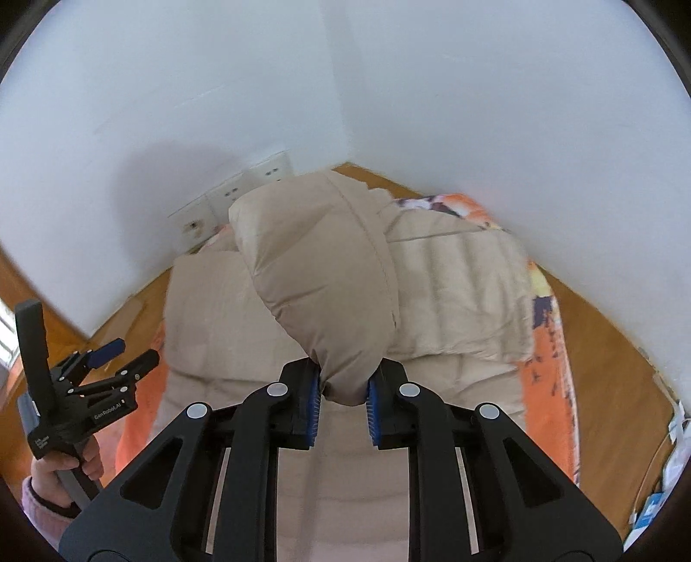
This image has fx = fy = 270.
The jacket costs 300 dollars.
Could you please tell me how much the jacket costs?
The jacket costs 300 dollars.
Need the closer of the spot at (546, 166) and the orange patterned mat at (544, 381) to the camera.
orange patterned mat at (544, 381)
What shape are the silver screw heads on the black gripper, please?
Round
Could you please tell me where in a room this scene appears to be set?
In a corner between white walls
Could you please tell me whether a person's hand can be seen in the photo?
Yes, a hand is visible on the left side of the photo.
